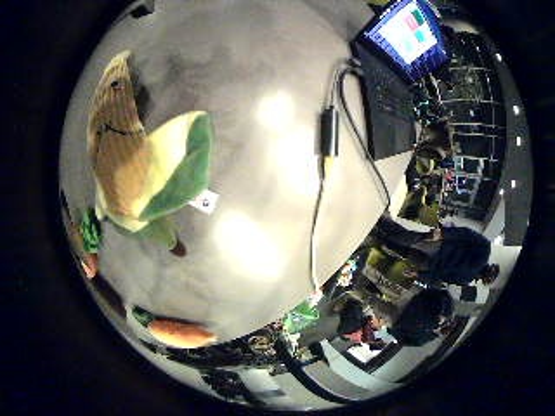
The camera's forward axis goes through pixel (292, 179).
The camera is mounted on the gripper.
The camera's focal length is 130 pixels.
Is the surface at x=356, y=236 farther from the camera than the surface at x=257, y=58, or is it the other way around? I'd go with the surface at x=356, y=236.
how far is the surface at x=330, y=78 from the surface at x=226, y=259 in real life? I get 28.5 cm.
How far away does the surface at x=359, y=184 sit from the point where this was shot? 22.1 cm, roughly.
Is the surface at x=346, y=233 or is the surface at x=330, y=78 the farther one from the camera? The more distant is the surface at x=346, y=233.
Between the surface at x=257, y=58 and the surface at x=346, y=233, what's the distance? 29.9 cm or so.
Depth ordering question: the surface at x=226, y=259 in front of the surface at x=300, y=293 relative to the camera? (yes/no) yes
